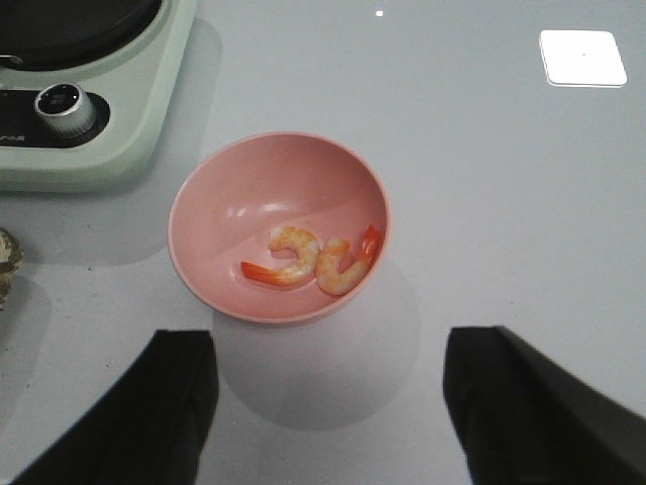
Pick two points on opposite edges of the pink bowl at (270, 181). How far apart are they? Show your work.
Physical size: about 13.2 cm
Edge pixels: (169, 227), (389, 227)
Size in the image = 389 - 169 = 220 px
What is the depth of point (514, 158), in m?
0.391
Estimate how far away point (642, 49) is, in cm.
44.8
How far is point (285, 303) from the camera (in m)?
0.326
